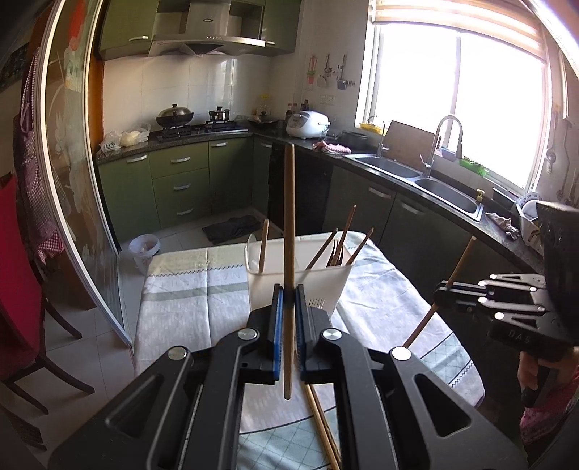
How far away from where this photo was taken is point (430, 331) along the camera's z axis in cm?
37.0

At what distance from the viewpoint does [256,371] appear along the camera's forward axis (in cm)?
6.6

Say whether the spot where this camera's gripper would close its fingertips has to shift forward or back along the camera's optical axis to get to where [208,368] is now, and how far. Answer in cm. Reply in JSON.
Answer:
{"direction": "back", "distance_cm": 7.0}

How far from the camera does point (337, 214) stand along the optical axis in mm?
1270

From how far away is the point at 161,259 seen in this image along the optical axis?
485 millimetres

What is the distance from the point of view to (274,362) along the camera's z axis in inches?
2.74

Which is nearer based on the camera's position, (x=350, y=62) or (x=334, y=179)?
(x=334, y=179)

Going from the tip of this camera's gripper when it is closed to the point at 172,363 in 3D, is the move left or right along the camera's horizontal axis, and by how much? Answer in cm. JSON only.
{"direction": "left", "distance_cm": 3.9}

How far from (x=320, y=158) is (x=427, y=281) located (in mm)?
879

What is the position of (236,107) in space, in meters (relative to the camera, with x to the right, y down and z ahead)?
(-0.527, -1.340, 1.994)

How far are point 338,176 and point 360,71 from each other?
3.361ft

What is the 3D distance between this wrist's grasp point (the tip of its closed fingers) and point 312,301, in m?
0.202

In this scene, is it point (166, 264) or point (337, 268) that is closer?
point (337, 268)

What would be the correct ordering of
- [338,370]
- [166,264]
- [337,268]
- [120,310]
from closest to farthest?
1. [338,370]
2. [337,268]
3. [166,264]
4. [120,310]

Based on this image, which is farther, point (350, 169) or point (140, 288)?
point (140, 288)

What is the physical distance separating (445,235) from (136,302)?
1721 millimetres

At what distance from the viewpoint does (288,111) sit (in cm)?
185.3

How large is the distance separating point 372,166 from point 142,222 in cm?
168.2

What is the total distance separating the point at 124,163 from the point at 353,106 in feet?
5.843

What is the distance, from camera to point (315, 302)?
0.320m

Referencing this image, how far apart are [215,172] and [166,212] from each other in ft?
1.685

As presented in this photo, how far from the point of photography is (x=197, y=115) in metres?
1.792

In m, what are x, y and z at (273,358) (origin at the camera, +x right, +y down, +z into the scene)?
(-0.005, 0.043, 0.071)

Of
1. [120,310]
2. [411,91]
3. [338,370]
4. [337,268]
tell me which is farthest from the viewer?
[411,91]

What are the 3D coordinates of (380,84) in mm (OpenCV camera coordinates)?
(726, -1201, 1335)

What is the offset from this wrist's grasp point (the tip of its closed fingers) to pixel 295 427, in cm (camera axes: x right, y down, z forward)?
(1.1, 23.1, 9.6)

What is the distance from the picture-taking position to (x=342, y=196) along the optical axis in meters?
1.191
